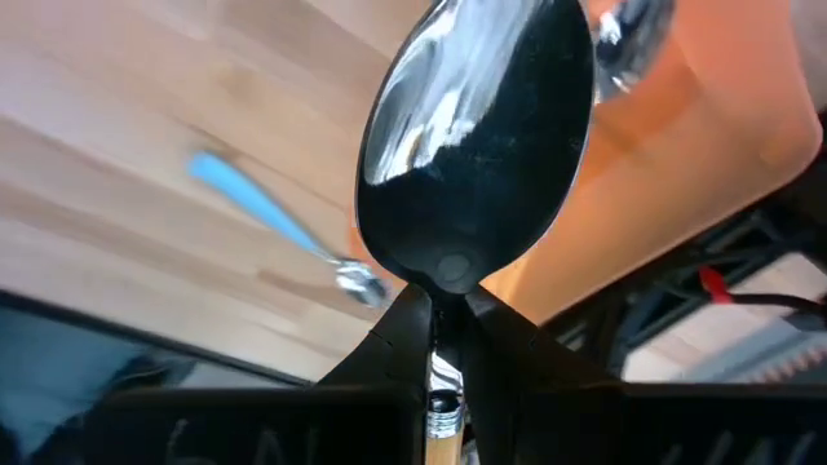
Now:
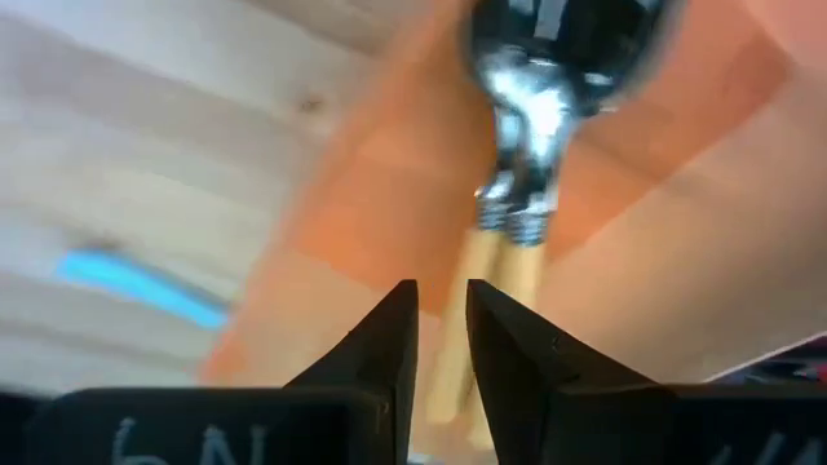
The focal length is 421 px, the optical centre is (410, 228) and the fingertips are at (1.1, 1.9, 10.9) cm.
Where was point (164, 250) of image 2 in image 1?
[267, 160]
